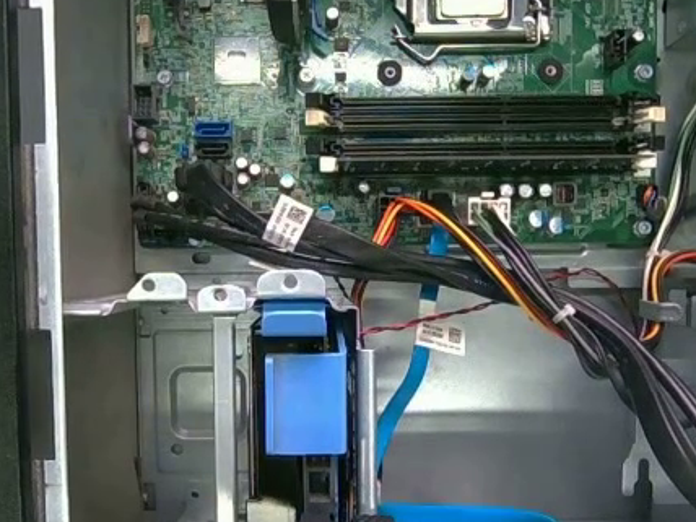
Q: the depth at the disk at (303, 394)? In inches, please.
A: 6.5
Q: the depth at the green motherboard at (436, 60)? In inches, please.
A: 12.2
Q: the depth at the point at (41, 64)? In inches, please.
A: 6.0
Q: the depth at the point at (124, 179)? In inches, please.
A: 11.1
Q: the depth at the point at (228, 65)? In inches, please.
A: 12.0
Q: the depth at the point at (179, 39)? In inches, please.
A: 11.9
